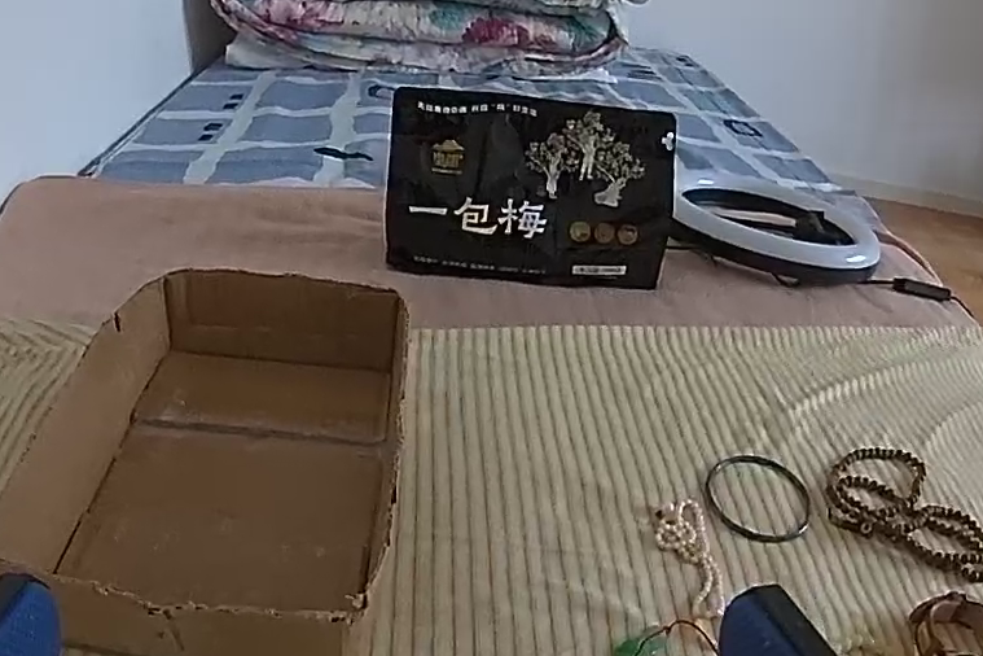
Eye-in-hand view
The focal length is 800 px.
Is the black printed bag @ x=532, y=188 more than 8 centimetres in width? yes
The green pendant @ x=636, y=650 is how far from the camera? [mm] 347 millimetres
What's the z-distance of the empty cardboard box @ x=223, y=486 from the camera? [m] 0.427 metres
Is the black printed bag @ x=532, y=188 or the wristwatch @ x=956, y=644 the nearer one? the wristwatch
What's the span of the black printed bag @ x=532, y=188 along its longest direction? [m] 0.234 metres
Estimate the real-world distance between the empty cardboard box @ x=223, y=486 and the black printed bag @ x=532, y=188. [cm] 35.4 centimetres
